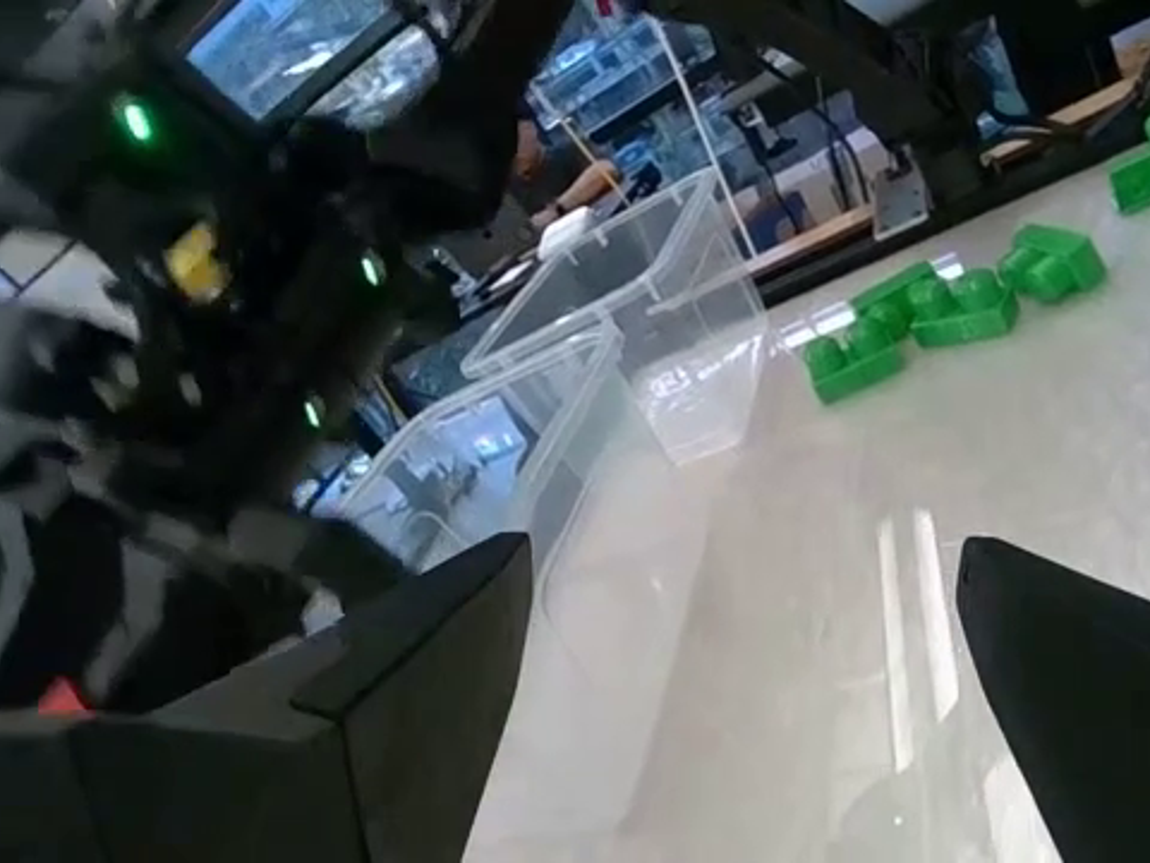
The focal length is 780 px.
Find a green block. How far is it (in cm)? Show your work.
Position in the image: (1052, 264)
Opposite edges: (1009, 254), (1102, 277)
Size in pixels = √((1102 - 1009)² + (277 - 254)²) = 96 px
Actual size ≈ 5.7 cm
Depth = focal length · actual size / size in pixels = 780 · 5.7 / 96 = 46.3 cm
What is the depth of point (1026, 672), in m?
0.09
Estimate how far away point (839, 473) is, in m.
0.48
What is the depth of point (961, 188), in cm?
67.0
